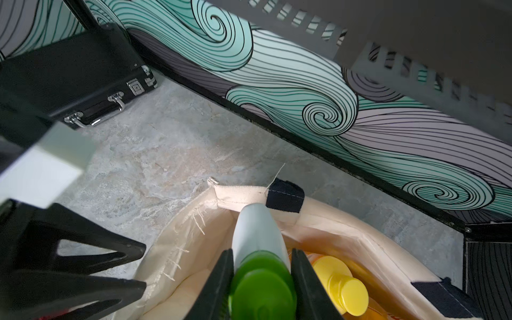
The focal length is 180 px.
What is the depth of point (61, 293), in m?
0.113
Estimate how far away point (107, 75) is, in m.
0.433
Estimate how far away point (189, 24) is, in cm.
40.7
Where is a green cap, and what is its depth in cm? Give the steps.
Position in the image: (262, 297)
Endpoints: (231, 285), (293, 285)
Size in pixels = 293 - 231 = 62 px
Real size ≈ 2.3 cm
Depth = focal length · real size / size in pixels = 180 · 2.3 / 62 = 6.7 cm
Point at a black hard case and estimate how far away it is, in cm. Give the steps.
Position in the image: (63, 79)
Endpoints: (59, 41), (89, 125)
Size in pixels = √((89 - 59)² + (125 - 41)²) = 89 px
Real size ≈ 21.1 cm
Depth = focal length · real size / size in pixels = 180 · 21.1 / 89 = 42.7 cm
